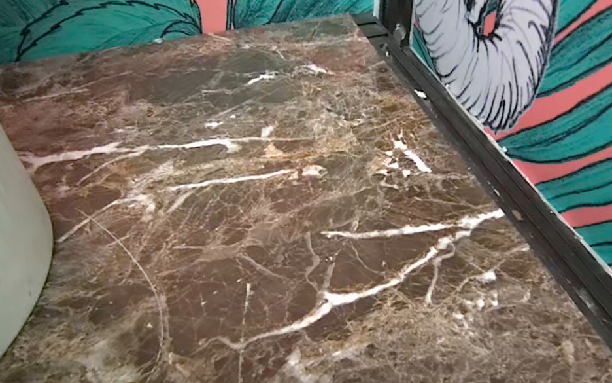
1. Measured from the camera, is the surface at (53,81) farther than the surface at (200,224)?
Yes.
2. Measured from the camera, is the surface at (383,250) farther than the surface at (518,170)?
No.
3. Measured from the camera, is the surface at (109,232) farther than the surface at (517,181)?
No.
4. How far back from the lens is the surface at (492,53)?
Approximately 390 millimeters.
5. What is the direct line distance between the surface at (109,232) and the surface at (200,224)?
Approximately 53 millimeters.
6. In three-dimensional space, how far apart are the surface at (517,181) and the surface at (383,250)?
Approximately 164 millimeters.
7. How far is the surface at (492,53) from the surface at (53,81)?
Approximately 375 millimeters.
